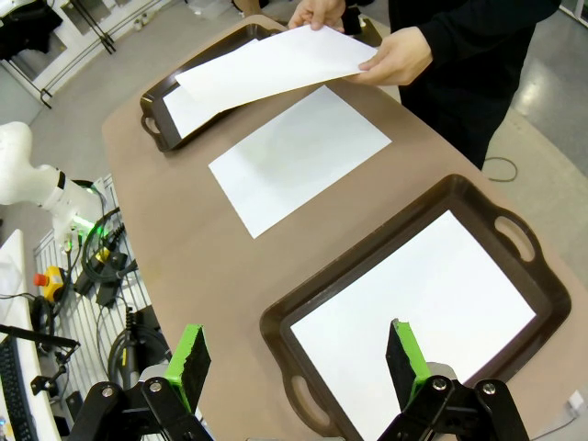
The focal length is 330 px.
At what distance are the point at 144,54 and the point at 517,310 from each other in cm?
339.2

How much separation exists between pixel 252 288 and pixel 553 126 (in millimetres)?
1859

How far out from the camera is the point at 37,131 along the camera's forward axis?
2.857m

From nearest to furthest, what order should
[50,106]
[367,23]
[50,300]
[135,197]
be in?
[135,197] < [50,300] < [367,23] < [50,106]

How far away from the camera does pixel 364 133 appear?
583 mm

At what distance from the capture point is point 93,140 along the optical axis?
2.315 metres

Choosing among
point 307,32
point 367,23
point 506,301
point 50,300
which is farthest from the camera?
point 367,23

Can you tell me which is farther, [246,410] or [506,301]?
[246,410]

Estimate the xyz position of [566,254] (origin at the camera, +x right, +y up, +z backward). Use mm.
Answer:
(1222, -117, -1140)

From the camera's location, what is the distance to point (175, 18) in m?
2.832

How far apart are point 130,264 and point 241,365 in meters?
0.437

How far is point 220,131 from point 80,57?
3775 mm

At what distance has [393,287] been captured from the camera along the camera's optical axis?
0.456 meters

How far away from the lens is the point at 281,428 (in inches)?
16.63

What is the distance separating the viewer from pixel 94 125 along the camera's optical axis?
95.05 inches

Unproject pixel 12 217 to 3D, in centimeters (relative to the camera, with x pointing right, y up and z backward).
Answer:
(-272.7, 11.2, -236.6)

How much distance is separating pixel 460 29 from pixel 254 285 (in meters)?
0.516

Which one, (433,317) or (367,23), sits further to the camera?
(367,23)

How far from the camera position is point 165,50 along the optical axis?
255.8 centimetres

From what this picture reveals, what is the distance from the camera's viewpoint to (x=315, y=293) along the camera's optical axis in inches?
18.84

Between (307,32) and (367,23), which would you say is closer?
(307,32)

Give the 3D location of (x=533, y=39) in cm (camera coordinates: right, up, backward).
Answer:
(171.9, 136.5, -166.5)

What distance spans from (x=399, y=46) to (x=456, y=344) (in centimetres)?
42.2
